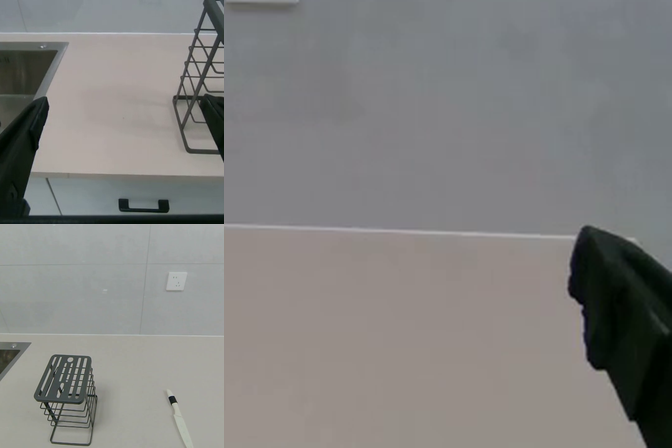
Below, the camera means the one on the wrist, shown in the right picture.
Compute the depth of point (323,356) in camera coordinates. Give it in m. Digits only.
0.544
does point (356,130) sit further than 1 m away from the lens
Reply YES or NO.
NO.
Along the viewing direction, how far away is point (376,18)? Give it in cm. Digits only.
72.4
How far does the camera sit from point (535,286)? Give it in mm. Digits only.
709
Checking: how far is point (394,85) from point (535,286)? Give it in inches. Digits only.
10.8
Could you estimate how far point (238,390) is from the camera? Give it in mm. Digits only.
487
